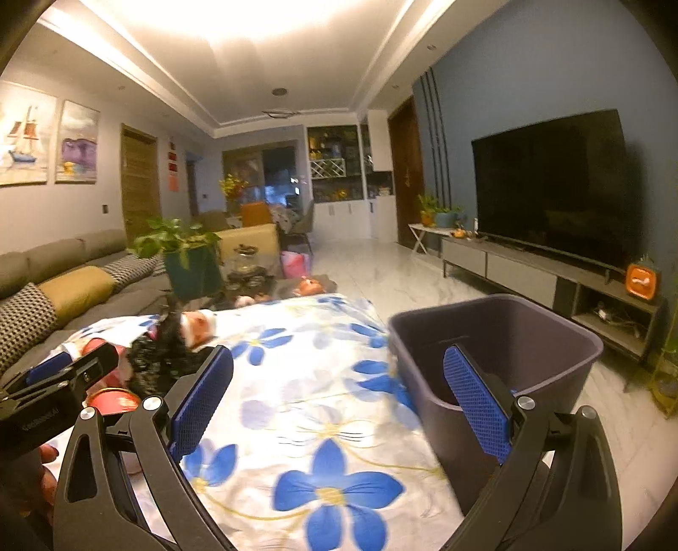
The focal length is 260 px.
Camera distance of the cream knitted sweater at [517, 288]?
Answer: No cream knitted sweater visible.
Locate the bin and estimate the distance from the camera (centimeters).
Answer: [500, 348], 37 cm
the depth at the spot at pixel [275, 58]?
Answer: ~224 cm.
